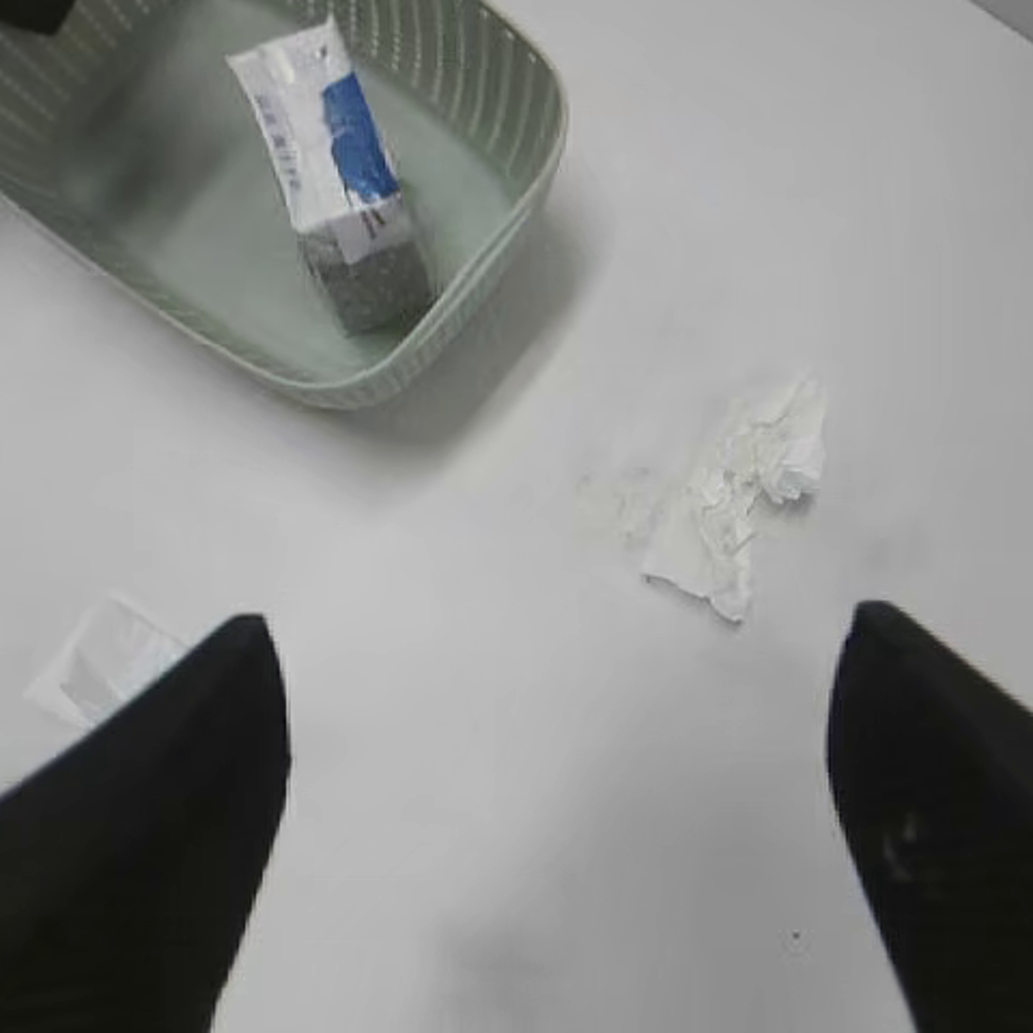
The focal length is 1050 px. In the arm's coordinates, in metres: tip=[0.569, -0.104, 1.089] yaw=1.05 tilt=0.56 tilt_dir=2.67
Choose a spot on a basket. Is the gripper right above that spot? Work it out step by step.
Basket: at (110, 128)
Spot straight below the gripper: (575, 642)
Error right in the picture: about -0.188 m
Error up in the picture: about 0.211 m
Picture right, in the arm's axes = (cos(yaw), sin(yaw)) = (cos(1.05), sin(1.05)) = (0.498, 0.867)
Picture up, in the arm's axes = (-sin(yaw), cos(yaw)) = (-0.867, 0.498)
Move = error right * picture right + error up * picture up = -0.188 * (0.498, 0.867) + 0.211 * (-0.867, 0.498) = (-0.277, -0.058) m
New position = tip + move = (0.569, -0.104) + (-0.277, -0.058) = (0.292, -0.162) m
Length of the move = sqrt((-0.277)^2 + (-0.058)^2) = 0.283 m
Lined up (within 0.02 m)? 0.283 >= 0.02, so no
